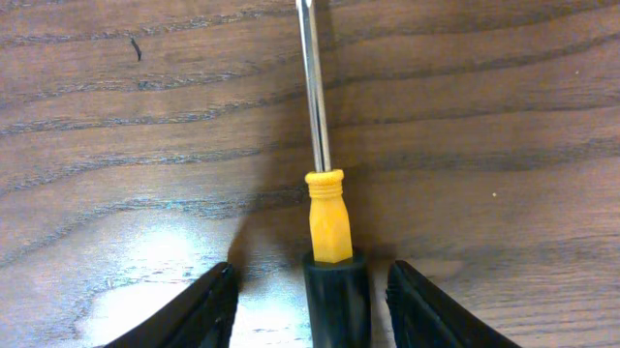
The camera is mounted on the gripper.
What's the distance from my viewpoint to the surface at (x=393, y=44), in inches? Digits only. 3.5
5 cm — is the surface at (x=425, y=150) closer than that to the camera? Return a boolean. false
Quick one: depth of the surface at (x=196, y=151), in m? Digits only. 0.093
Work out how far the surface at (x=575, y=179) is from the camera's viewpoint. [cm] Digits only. 9.2
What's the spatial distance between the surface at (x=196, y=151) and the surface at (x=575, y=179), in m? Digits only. 0.113
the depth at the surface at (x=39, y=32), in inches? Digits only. 3.5
